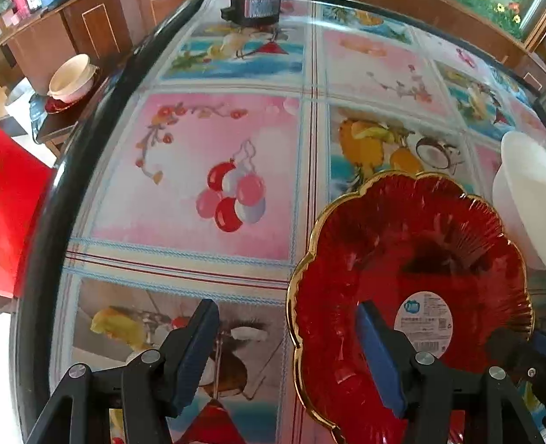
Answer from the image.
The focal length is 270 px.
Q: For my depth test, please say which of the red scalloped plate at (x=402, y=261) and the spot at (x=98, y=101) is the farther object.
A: the spot at (x=98, y=101)
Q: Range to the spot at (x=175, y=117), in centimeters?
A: 17.8 cm
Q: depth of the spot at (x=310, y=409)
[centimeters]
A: 8.7 cm
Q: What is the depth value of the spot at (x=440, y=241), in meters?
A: 0.142 m
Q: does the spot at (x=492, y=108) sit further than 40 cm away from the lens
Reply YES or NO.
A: NO
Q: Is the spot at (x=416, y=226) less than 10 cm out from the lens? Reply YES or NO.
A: NO
